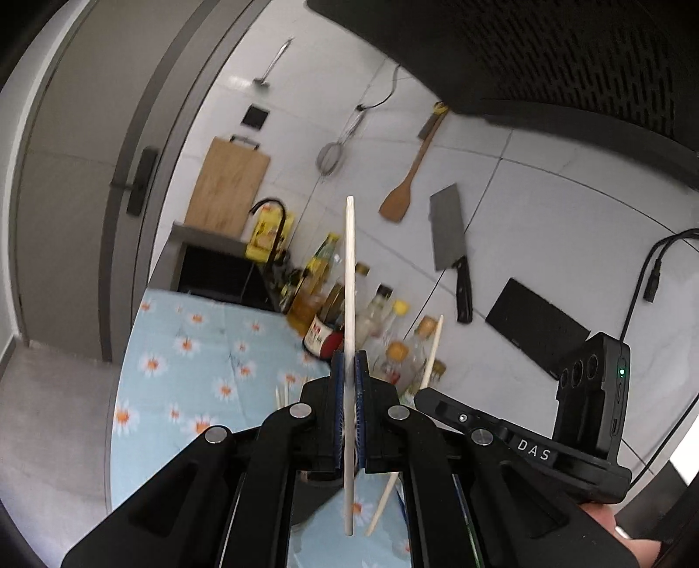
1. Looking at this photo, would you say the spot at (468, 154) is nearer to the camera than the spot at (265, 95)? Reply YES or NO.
YES
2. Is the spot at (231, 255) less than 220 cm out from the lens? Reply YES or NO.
YES
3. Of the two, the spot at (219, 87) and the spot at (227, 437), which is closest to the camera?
The spot at (227, 437)
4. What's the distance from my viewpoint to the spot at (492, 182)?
~45.3 cm
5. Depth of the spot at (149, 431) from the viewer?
~26.8 cm
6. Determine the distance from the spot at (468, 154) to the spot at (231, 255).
~90.6 cm
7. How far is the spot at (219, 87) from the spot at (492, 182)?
~99.1 cm
